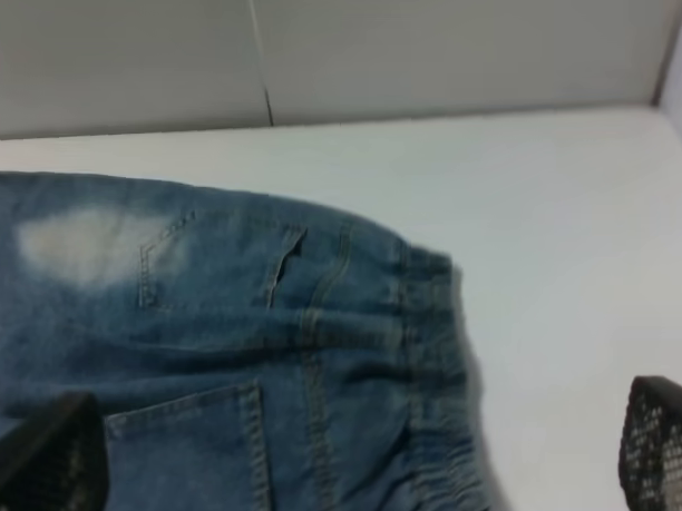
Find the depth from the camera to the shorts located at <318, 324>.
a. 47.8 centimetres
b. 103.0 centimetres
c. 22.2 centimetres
a. 47.8 centimetres
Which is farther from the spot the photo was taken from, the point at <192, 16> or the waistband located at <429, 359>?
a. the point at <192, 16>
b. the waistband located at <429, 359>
a. the point at <192, 16>
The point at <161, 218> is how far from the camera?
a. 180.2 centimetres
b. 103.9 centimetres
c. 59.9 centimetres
c. 59.9 centimetres
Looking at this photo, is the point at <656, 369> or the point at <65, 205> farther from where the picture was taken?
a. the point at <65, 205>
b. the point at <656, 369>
a. the point at <65, 205>
